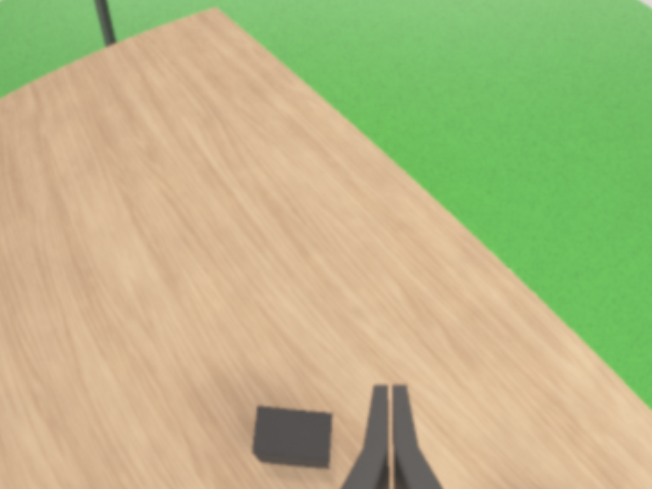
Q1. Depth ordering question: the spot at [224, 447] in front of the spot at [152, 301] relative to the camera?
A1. yes

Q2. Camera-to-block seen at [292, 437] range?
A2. 0.275 m

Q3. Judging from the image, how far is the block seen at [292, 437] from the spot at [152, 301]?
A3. 0.178 m

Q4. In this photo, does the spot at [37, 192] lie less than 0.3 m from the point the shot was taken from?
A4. no

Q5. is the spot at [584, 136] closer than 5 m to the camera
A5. yes

